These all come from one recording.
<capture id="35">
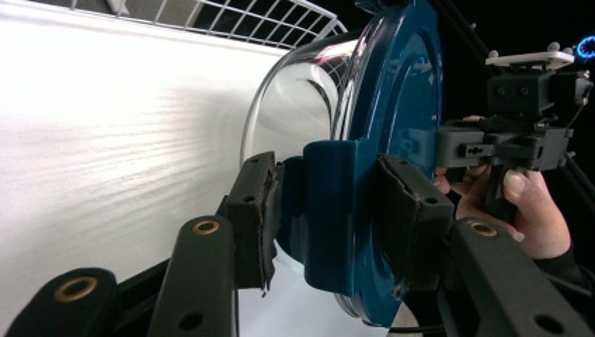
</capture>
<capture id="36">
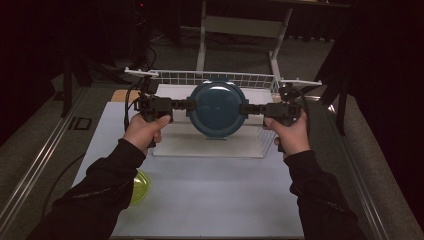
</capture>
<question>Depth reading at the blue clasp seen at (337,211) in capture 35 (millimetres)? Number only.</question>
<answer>101</answer>
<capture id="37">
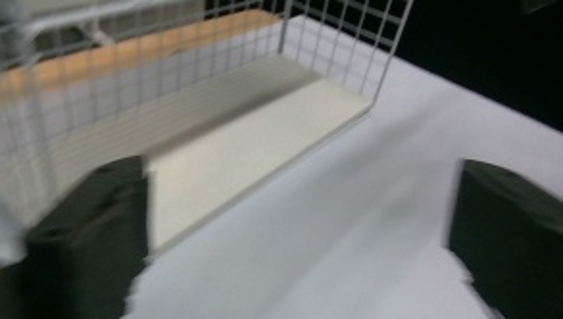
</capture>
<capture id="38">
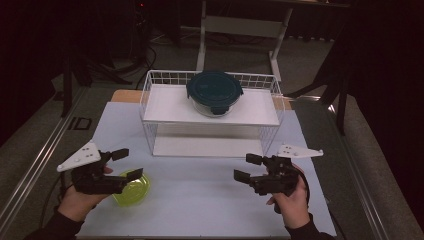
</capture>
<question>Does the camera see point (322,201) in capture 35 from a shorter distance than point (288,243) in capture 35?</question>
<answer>yes</answer>
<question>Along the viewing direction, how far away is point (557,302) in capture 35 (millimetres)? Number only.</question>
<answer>46</answer>
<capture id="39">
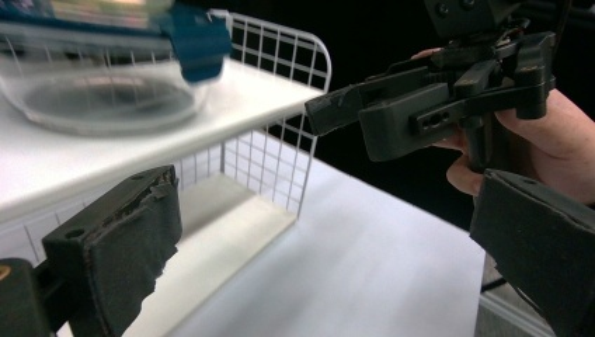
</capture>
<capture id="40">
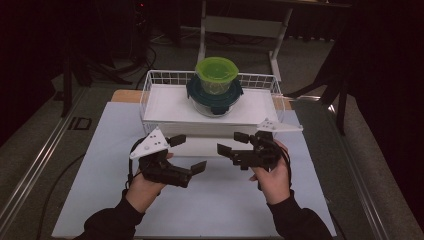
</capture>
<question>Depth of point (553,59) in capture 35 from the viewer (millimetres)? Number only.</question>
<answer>240</answer>
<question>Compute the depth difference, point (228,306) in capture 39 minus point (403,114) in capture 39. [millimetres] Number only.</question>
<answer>194</answer>
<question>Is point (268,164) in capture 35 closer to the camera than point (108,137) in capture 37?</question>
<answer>yes</answer>
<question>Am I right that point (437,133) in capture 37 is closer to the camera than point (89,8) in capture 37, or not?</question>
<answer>no</answer>
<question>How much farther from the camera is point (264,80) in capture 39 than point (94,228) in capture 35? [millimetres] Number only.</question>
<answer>74</answer>
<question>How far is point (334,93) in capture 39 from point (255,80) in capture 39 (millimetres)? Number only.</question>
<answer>165</answer>
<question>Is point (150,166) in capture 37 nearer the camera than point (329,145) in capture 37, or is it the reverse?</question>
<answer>point (150,166) in capture 37</answer>
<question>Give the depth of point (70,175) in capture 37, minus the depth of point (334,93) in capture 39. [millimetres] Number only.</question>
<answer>128</answer>
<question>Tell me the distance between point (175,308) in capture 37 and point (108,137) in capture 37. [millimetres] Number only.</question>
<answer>182</answer>
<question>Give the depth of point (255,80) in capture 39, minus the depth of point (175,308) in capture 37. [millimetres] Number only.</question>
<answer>68</answer>
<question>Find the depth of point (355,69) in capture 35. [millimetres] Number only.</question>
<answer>112</answer>
